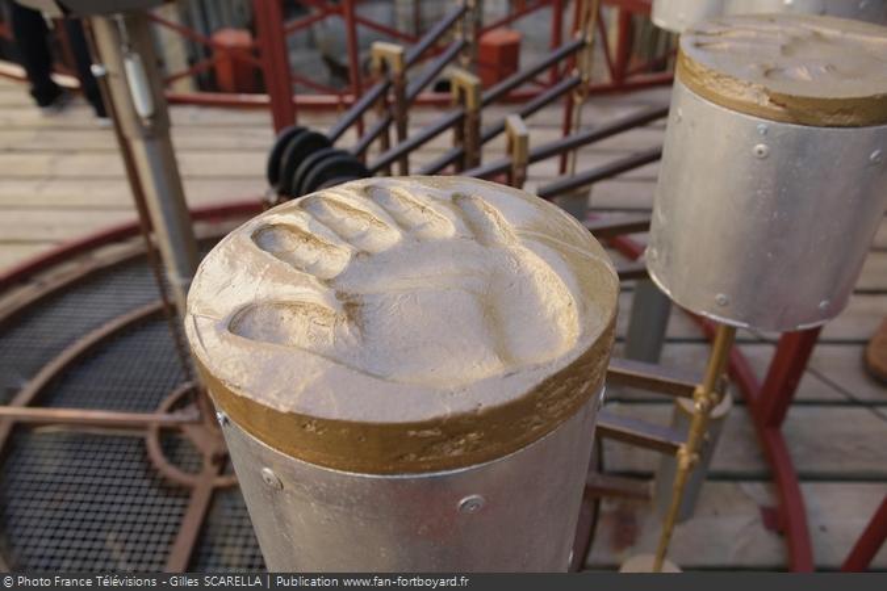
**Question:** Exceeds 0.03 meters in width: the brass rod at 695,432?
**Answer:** Nope.

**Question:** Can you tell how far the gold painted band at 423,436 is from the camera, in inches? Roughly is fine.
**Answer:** That's 22 inches.

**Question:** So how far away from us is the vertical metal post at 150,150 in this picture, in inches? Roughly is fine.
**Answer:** Estimated at 44 inches.

